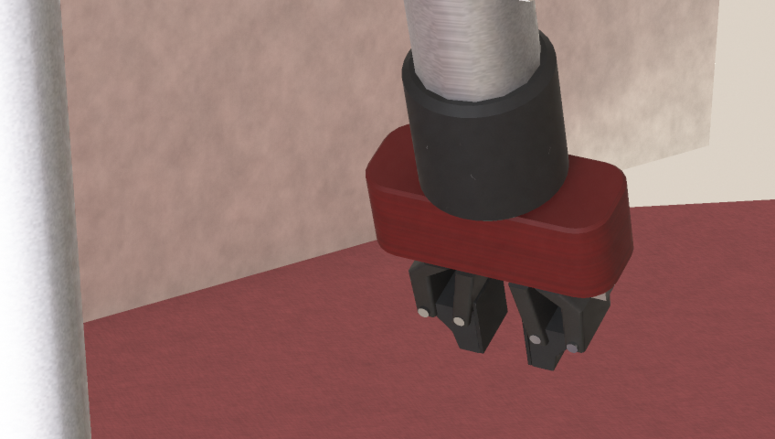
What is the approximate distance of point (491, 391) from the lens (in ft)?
16.565

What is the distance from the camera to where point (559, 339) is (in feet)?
3.869

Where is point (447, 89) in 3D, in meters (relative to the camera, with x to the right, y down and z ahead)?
(0.021, -0.045, 1.095)

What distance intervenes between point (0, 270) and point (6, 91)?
0.163 ft

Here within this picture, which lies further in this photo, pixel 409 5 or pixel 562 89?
pixel 562 89

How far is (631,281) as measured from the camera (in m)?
5.669

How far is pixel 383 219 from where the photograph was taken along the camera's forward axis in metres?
1.164

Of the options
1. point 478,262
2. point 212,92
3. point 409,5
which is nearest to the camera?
point 409,5

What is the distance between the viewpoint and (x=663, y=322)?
5.442 m

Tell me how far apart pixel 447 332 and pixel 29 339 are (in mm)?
4514

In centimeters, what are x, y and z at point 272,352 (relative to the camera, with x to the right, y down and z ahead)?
(-19.0, 22.0, 519.4)

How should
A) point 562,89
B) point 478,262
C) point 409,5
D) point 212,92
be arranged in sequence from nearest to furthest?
point 409,5 < point 478,262 < point 212,92 < point 562,89

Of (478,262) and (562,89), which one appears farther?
(562,89)

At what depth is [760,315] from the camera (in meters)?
5.501

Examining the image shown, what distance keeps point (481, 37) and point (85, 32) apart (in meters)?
4.125

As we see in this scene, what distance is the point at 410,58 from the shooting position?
1117 mm

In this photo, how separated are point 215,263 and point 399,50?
572 mm

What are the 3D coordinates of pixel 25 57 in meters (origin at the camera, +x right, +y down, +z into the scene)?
(-0.092, -0.041, 0.800)

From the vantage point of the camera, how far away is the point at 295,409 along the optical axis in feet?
16.172

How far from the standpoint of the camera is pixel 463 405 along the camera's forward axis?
4.979 m

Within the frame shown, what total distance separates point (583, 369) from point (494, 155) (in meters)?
4.087

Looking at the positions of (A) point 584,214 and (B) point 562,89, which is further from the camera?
(B) point 562,89

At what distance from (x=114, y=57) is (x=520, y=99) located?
416.5 cm
